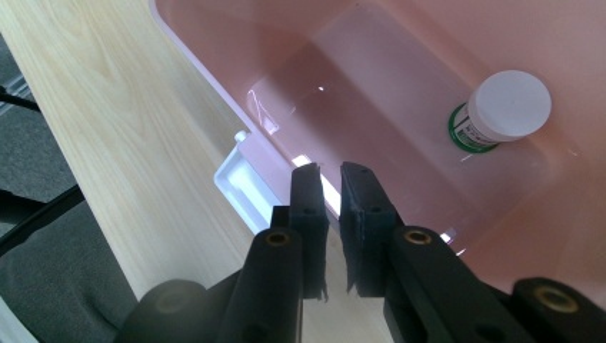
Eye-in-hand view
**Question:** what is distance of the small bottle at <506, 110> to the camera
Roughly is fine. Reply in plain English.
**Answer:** The small bottle at <506, 110> appears at a camera distance of 18 cm.

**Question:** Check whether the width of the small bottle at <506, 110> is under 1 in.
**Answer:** No.

